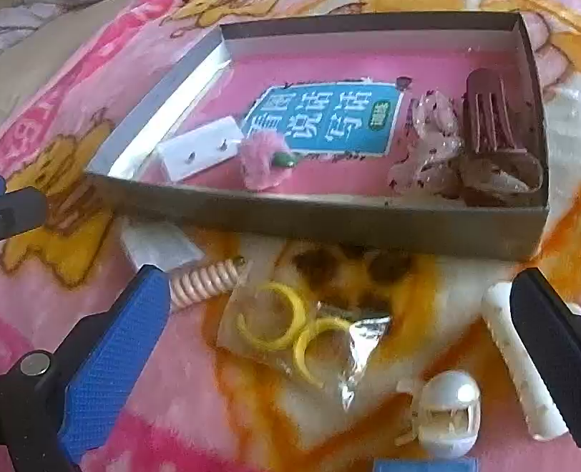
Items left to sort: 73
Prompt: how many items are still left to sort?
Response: 73 items

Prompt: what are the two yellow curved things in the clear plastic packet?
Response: They look like a pair of yellow open hoop earrings.

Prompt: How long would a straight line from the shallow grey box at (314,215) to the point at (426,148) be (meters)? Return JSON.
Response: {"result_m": 0.073}

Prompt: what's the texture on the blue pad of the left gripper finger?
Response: fine raised grid

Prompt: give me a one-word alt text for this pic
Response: Accessories

